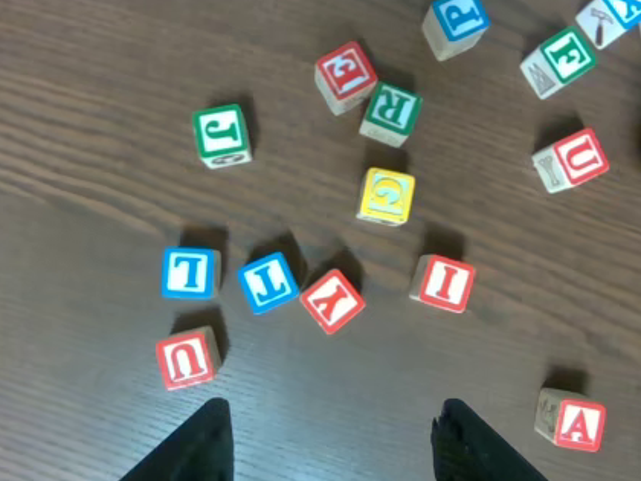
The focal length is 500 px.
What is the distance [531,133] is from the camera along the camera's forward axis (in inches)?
13.69

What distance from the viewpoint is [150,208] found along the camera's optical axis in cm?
33.6

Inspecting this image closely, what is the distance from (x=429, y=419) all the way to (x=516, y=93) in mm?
235

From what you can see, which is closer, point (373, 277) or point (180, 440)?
point (180, 440)

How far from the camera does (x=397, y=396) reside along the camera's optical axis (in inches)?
13.16

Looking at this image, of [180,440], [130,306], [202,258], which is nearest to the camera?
[180,440]

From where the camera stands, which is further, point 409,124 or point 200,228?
point 200,228

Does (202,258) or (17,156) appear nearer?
(202,258)

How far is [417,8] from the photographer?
351 millimetres

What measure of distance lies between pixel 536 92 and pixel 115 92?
0.956 ft

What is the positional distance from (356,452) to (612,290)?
0.212m

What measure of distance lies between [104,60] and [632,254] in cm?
39.1

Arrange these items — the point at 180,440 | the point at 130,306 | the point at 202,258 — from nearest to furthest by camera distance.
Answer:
the point at 180,440 → the point at 202,258 → the point at 130,306

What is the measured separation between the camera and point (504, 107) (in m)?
0.348

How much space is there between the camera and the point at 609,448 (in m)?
0.337

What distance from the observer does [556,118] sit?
34.9 cm

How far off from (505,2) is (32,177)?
34.9cm

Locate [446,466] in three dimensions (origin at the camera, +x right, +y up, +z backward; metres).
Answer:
(0.022, -0.040, -0.086)

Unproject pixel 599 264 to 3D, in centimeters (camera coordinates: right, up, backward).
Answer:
(19.6, -1.7, -34.4)

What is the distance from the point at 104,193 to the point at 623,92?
0.370m

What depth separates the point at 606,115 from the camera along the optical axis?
1.150 feet

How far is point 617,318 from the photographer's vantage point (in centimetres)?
34.2

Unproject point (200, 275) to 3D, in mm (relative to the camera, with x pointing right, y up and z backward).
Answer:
(-73, -22, -304)
